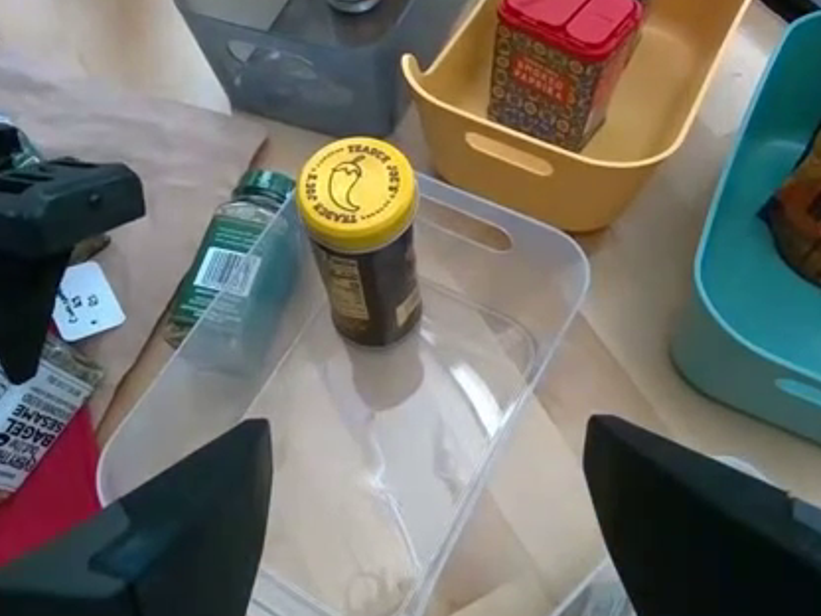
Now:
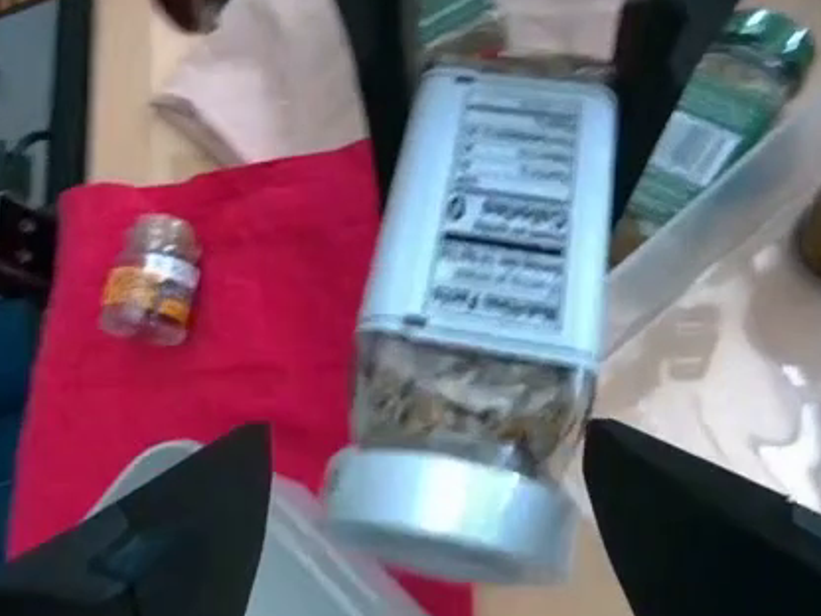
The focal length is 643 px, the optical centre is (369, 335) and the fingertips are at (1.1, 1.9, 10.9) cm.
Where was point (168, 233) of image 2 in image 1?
out of view
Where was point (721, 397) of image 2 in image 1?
[315, 445]
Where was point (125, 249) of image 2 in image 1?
out of view
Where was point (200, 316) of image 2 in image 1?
out of view
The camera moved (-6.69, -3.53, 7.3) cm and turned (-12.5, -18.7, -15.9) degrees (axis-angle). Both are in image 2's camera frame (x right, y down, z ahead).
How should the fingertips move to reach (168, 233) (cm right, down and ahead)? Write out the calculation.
Match in image 1: out of view, so can't triangulate
Estimated depth ≈ 31.6 cm
Right of the camera = (x − centre x) × depth ÷ focal length = (168 − 369) × 31.6 ÷ 643 = -9.9 cm
Down from the camera = (y − centre y) × depth ÷ focal length = (233 − 335) × 31.6 ÷ 643 = -5.0 cm
Offset = (right, down, depth) − fingertips = (-9.9, -5.0, 31.6) − (1.1, 1.9, 10.9) = (-11.0, -6.9, 20.7) cm
Is that point where the fingertips would close? no
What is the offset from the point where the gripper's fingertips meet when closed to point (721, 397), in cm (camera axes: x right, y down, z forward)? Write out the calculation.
Match in image 1: (315, 445)
Lens distortion: small
With the camera's turn undone = (315, 445) rotated by (12.5, 18.7, 15.9) degrees = (517, 315)
Parallax in x = 517 − 721 = -204 px
Pixels from centre = 517 − 369 = 148 px
Depth = (focal length × move right − pixels from centre × move ahead) ÷ parallax = (643 × (-6.69) − 148 × 7.3) ÷ (-204) = (-4301.67 − 1080.4) ÷ (-204) = -5382.07 ÷ (-204) = 26.4 cm
Right of the camera ≈ 14.6 cm
Down from the camera ≈ 2.6 cm
Offset = (right, down, depth) − fingertips = (14.6, 2.6, 26.4) − (1.1, 1.9, 10.9) = (13.5, 0.7, 15.5) cm
Is that point where the fingertips would close? no
